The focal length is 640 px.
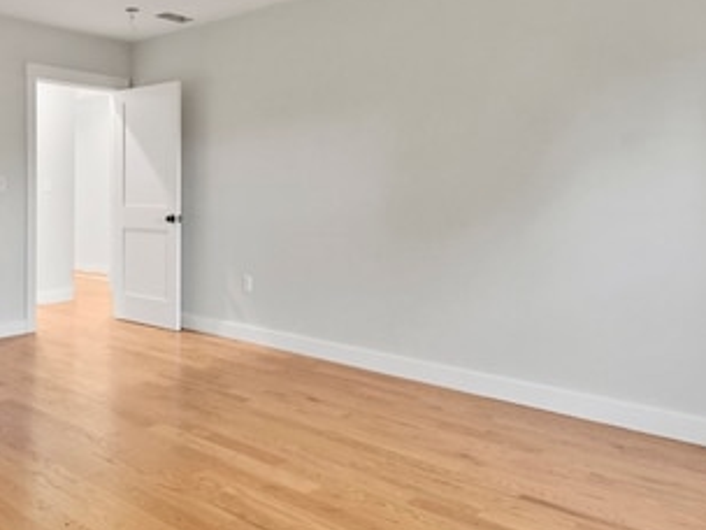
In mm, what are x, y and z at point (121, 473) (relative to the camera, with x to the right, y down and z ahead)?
(-983, 871, 2636)

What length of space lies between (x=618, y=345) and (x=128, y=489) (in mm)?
2546

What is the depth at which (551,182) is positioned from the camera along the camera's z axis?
12.4 ft

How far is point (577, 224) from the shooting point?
147 inches

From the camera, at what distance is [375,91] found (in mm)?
4327

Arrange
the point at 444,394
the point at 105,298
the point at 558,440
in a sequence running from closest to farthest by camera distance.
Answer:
the point at 558,440
the point at 444,394
the point at 105,298

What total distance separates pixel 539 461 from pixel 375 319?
1.53 metres

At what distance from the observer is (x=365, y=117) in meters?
4.38

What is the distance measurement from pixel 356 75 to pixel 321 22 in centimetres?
52

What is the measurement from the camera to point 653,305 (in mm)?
3575

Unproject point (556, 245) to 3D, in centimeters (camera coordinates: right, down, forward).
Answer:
(105, -13, 381)

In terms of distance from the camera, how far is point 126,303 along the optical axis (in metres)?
5.60

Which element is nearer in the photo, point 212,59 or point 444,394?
point 444,394

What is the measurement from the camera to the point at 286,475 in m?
2.79

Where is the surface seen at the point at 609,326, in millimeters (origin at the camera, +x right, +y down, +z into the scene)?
(1262, 290, 3703)

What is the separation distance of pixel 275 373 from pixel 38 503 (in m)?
2.09

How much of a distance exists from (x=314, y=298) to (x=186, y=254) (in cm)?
136

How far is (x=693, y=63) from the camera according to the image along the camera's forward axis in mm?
3373

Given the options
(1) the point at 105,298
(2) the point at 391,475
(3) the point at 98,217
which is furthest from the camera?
(3) the point at 98,217

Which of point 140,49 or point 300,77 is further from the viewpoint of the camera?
point 140,49

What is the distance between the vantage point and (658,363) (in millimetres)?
3602

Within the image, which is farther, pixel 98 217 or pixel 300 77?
pixel 98 217

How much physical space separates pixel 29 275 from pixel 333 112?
277cm
